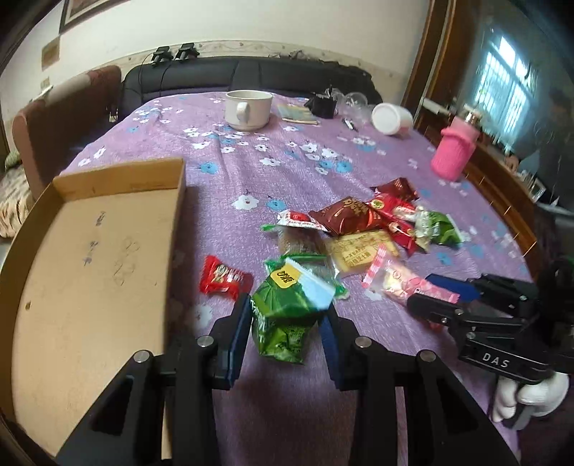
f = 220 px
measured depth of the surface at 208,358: 73 mm
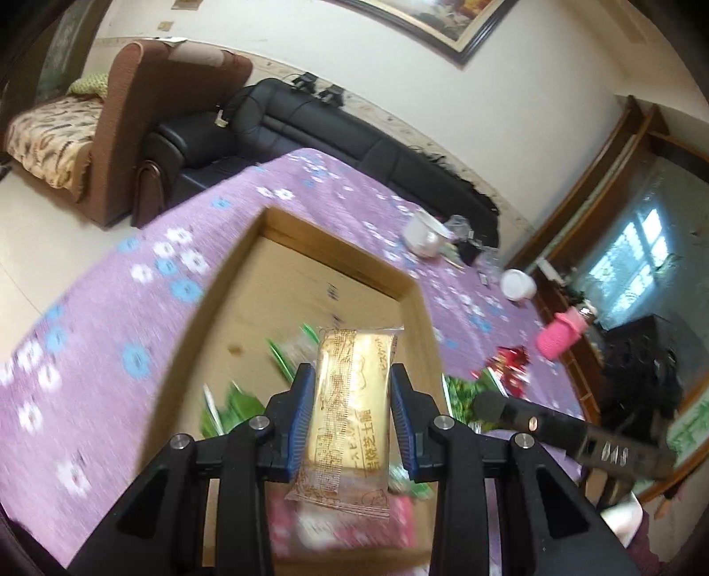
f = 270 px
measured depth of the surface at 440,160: 1548 mm
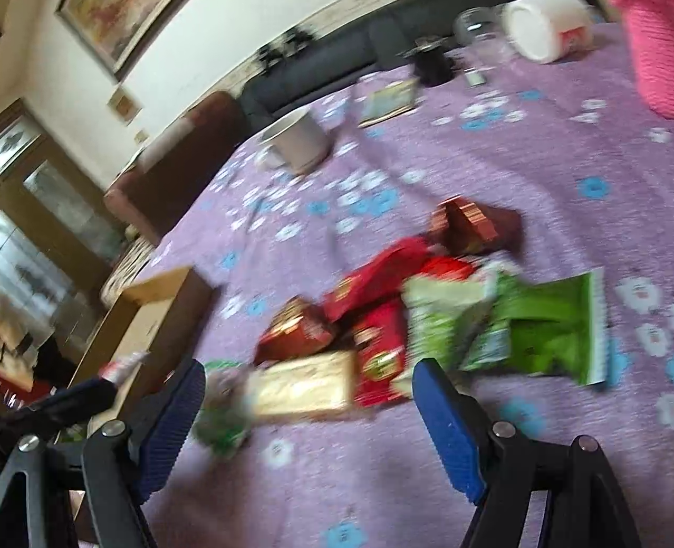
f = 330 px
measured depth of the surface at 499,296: 128 mm
